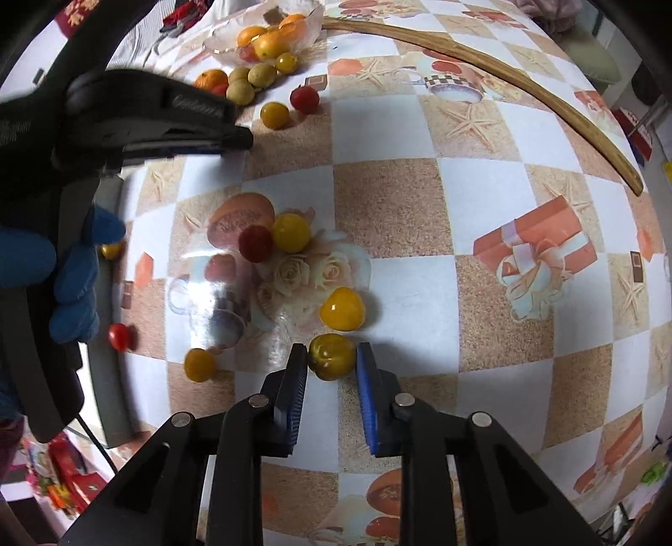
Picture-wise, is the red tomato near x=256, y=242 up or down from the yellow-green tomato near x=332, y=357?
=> Up.
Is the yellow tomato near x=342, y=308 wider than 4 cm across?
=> No.
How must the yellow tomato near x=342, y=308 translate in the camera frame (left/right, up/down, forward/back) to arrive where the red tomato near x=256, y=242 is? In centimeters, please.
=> Left by 4.6 cm, up by 3.4 cm and forward by 1.7 cm.
